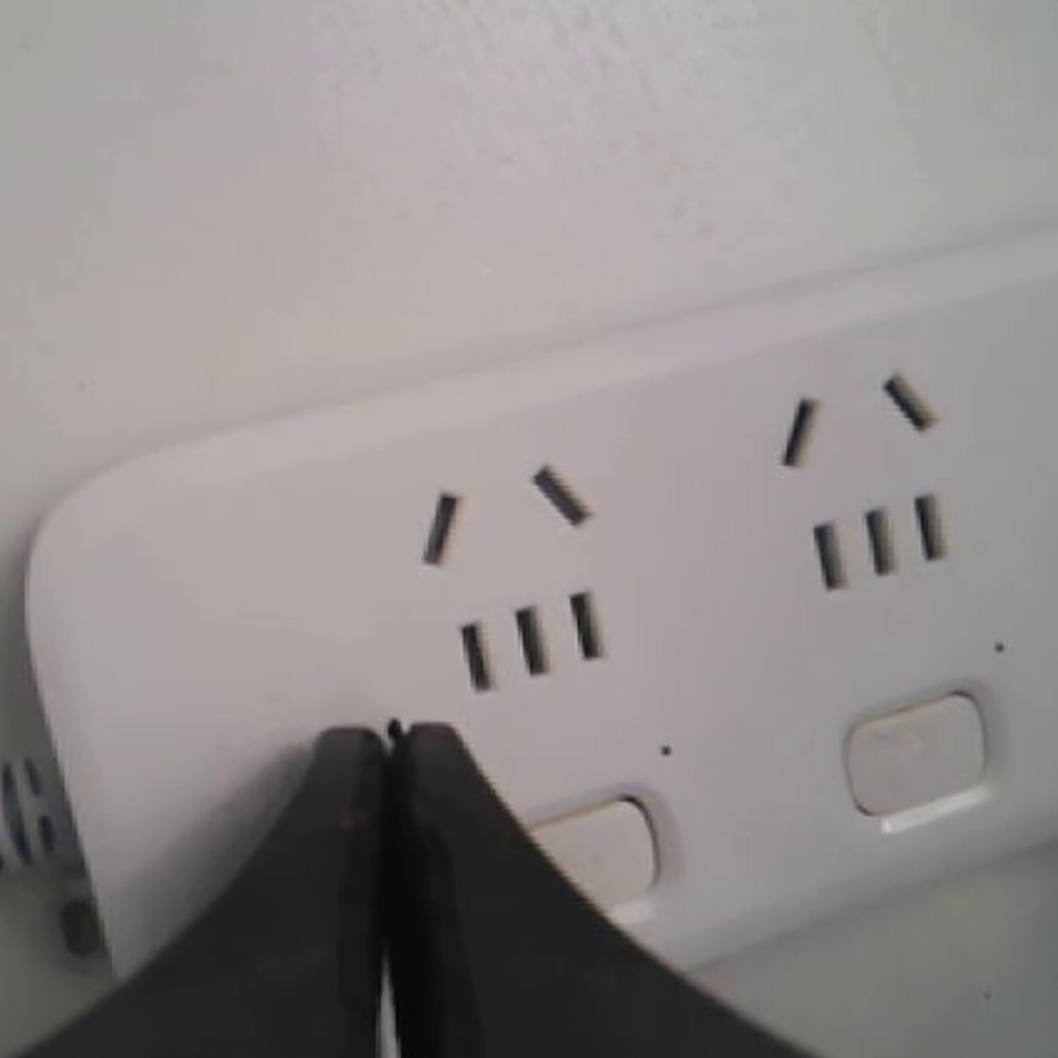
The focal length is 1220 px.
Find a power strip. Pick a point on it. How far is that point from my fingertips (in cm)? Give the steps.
Where the fingertips would meet: pixel (389, 868), depth ≈ 12.0 cm
Power strip: pixel (792, 573), depth ≈ 13.7 cm
Ahead = object depth - fingertip depth = 13.7 - 12.0 = 1.7 cm
Right of the fingertips ≈ 4.5 cm
Down from the fingertips ≈ -2.8 cm
Distance = √(ahead² + right² + down²) = √(1.7² + 4.5² + (-2.8)²) = 5.6 cm
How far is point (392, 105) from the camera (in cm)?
14.7
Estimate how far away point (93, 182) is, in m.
0.141
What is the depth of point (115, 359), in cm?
14.2
